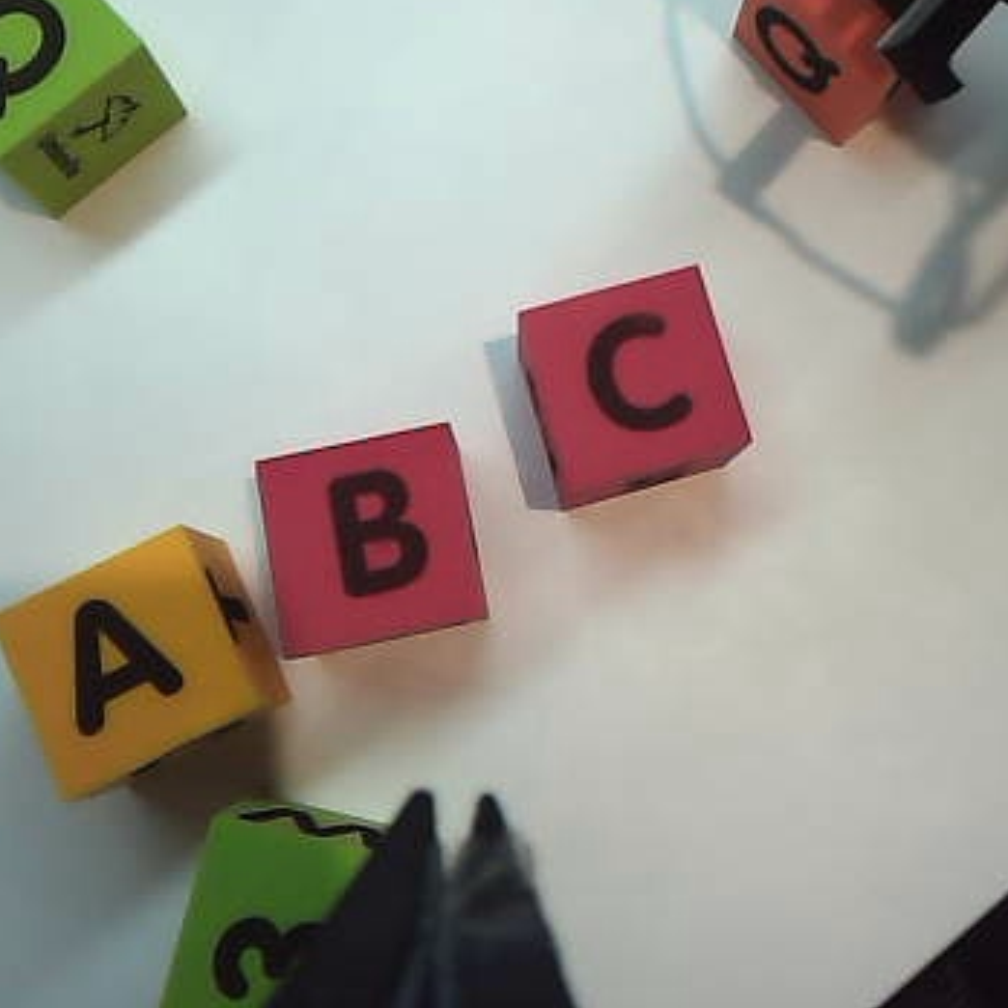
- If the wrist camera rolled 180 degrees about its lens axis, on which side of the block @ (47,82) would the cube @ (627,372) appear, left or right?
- Left.
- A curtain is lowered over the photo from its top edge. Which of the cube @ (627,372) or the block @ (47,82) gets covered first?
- The block.
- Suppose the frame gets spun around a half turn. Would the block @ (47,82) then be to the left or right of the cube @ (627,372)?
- Right.
